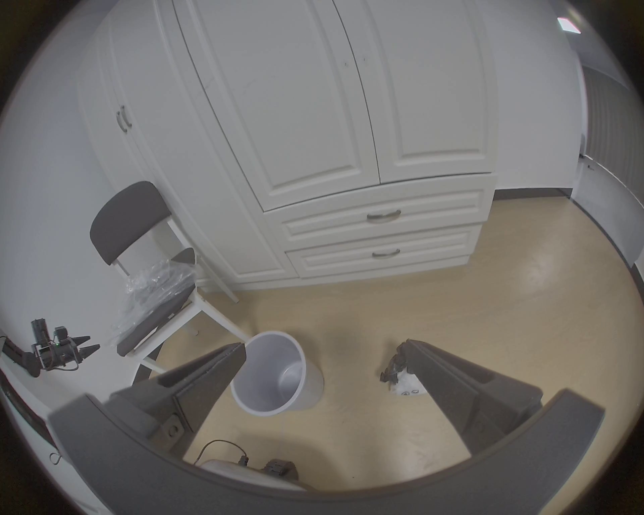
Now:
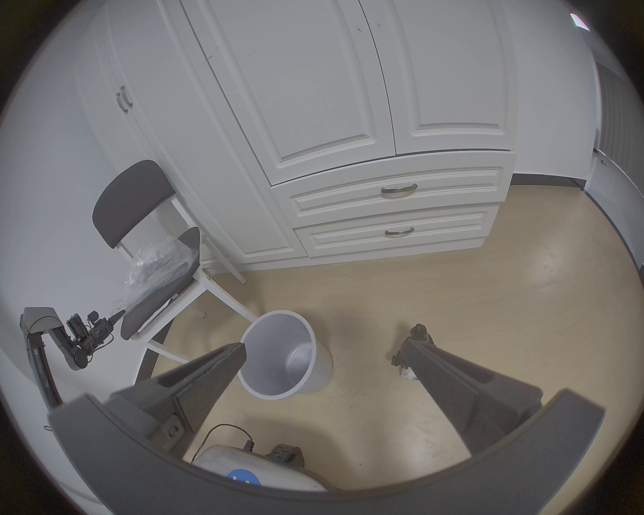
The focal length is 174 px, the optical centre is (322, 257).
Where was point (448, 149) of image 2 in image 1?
[430, 175]
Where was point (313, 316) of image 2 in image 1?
[304, 336]
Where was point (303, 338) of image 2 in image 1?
[294, 357]
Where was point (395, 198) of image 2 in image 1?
[381, 223]
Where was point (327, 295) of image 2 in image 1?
[317, 315]
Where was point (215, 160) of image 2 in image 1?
[210, 185]
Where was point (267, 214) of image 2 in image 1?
[260, 237]
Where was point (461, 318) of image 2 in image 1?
[447, 334]
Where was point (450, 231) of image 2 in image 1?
[435, 251]
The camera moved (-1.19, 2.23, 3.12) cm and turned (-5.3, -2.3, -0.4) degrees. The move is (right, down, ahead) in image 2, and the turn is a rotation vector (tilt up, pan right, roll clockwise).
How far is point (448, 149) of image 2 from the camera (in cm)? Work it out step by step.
Same point in image 1: (430, 175)
Lens distortion: too large to triangulate
Depth ~ 36.7 cm
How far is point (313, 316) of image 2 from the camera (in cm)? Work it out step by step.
Same point in image 1: (304, 336)
Lens distortion: small
Corrected for the turn = (304, 336) rotated by (5.3, 2.3, 0.4) degrees = (311, 317)
Shift in x = 311 - 313 = -2 px, too small to triangulate
Depth ~ 68.0 cm
